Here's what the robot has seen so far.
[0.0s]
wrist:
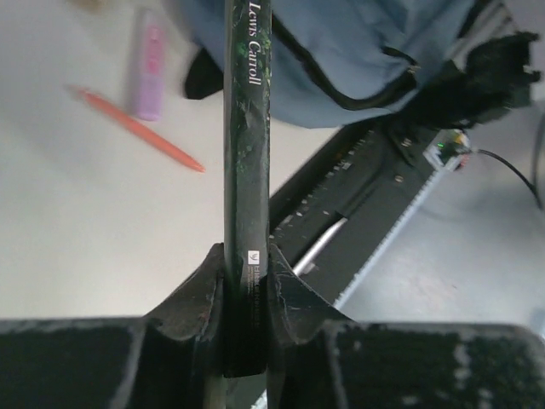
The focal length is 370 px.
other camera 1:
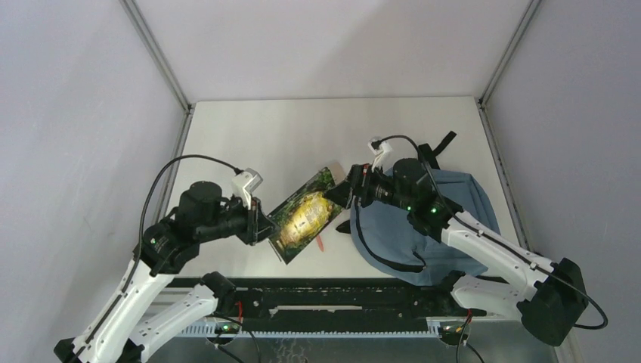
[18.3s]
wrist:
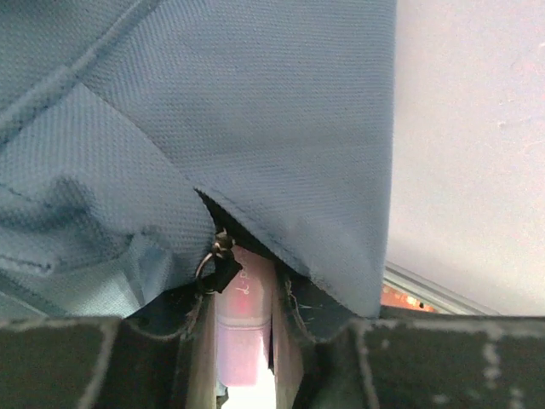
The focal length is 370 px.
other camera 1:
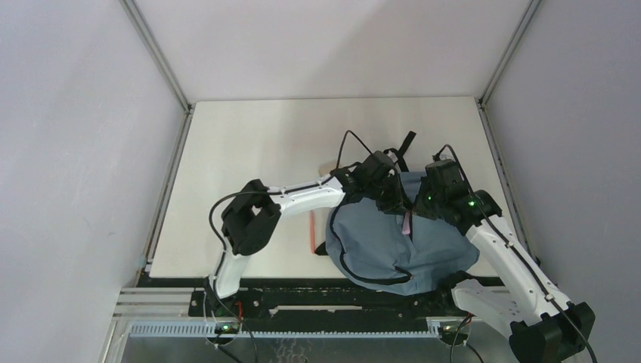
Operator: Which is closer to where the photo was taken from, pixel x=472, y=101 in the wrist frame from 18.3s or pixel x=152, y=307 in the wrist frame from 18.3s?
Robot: Pixel x=152, y=307 in the wrist frame from 18.3s
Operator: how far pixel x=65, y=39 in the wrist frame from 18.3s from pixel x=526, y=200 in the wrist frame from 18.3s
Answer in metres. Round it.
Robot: 0.56 m
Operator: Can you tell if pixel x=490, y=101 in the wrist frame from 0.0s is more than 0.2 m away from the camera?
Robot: Yes
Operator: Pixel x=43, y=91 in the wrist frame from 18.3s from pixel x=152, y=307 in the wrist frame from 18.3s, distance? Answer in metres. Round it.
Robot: 0.05 m
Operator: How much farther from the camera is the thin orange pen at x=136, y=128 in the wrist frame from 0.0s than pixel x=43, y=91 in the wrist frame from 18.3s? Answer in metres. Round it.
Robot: 0.29 m
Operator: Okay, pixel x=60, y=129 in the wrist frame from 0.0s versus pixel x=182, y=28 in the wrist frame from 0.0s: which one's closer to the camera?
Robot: Pixel x=60, y=129 in the wrist frame from 0.0s
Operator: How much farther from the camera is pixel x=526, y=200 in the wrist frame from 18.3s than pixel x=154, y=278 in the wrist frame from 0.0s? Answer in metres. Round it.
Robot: 0.13 m
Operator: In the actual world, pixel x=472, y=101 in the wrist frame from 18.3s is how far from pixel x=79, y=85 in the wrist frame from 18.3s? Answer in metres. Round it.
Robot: 0.49 m
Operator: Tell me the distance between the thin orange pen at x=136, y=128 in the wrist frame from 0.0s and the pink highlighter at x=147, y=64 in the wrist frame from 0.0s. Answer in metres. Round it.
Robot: 0.07 m
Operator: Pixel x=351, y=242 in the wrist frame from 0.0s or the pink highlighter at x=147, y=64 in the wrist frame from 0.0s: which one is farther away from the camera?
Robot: Pixel x=351, y=242 in the wrist frame from 0.0s
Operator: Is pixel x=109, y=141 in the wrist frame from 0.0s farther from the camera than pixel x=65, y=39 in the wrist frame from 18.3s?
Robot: Yes
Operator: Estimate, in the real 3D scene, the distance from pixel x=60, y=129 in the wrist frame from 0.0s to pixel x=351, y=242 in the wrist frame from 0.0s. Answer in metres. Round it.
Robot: 0.35 m
